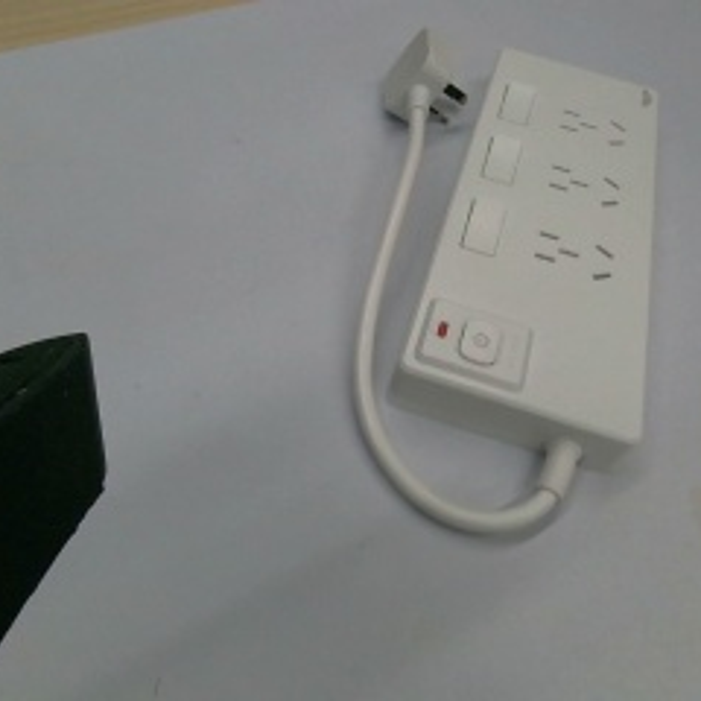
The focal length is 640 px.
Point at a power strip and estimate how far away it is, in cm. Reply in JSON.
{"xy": [521, 366], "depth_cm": 22.0}
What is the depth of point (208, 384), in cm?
23.3
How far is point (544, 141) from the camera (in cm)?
29.1
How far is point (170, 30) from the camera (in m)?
0.35
